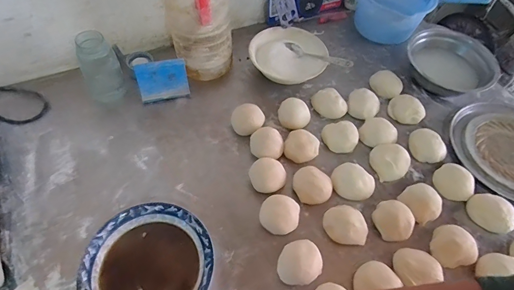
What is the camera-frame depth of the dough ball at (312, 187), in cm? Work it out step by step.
Opposite edges: (292, 185), (332, 185)
True size parallel to the image plane ≈ 6.9 cm
Size in pixels = 332 - 292 = 40 px
Focal length ≈ 320 px
Depth = focal length * true size / size in pixels = 320 * 6.9 / 40 = 55.2 cm
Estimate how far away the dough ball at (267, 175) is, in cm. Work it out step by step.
Opposite edges: (248, 174), (286, 174)
True size parallel to the image plane ≈ 6.6 cm
Size in pixels = 286 - 248 = 38 px
Depth = focal length * true size / size in pixels = 320 * 6.6 / 38 = 55.6 cm
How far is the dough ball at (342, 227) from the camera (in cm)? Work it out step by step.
Opposite edges: (322, 224), (367, 224)
True size parallel to the image plane ≈ 7.3 cm
Size in pixels = 367 - 322 = 45 px
Depth = focal length * true size / size in pixels = 320 * 7.3 / 45 = 51.9 cm
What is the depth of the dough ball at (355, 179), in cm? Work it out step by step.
Opposite edges: (332, 181), (375, 181)
True size parallel to the image plane ≈ 7.6 cm
Size in pixels = 375 - 332 = 43 px
Depth = focal length * true size / size in pixels = 320 * 7.6 / 43 = 56.6 cm
